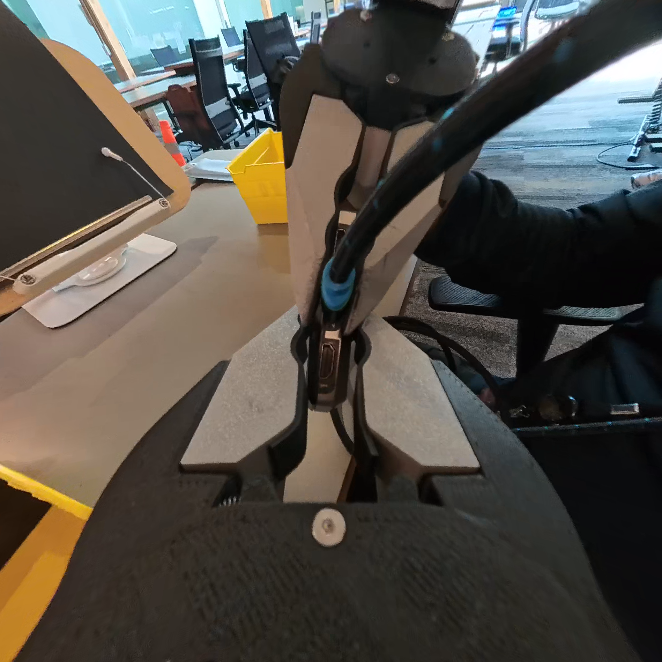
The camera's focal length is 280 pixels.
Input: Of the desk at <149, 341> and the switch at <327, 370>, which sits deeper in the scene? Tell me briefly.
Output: That's the desk.
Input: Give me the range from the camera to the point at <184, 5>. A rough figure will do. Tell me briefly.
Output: Roughly 483cm from the viewpoint.
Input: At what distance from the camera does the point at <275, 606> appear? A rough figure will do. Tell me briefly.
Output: The camera is 4cm from the point at <275, 606>.
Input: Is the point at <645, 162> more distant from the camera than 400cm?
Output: No.
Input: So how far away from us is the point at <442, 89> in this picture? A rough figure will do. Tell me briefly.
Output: Approximately 13cm.
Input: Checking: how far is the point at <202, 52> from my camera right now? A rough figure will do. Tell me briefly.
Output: It's 211cm away.
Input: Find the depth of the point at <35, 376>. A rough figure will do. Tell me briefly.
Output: Depth: 35cm.
